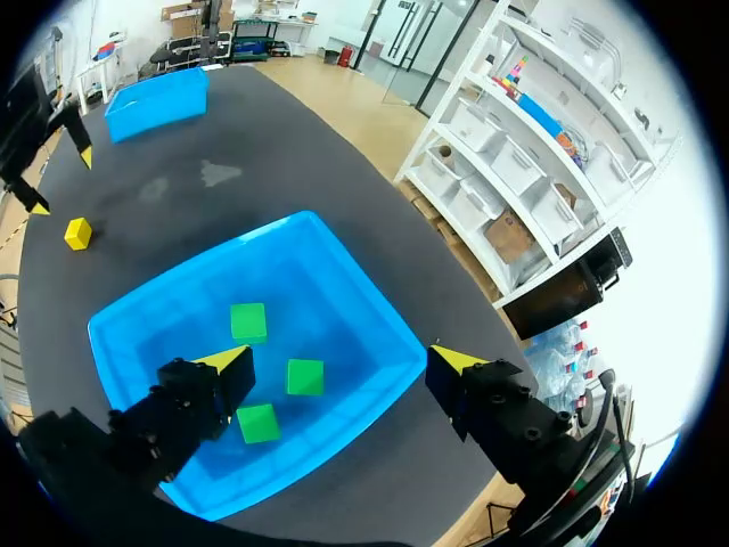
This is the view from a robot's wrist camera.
[request] Give me the range from the camera to the point at 271,438.
A: 0.248 m B: 0.149 m C: 0.089 m
[reply] B
[request] Which is farther from the spot the photo was taken from, the point at 457,340 or the point at 240,283?
A: the point at 240,283 B: the point at 457,340
[reply] B
[request] Looking at this photo, what's the depth of the point at 383,147?
A: 3.431 m B: 1.813 m
[reply] B
[request] Camera distance of the point at 334,244?
A: 0.033 m B: 0.206 m C: 0.112 m D: 0.061 m
[reply] B
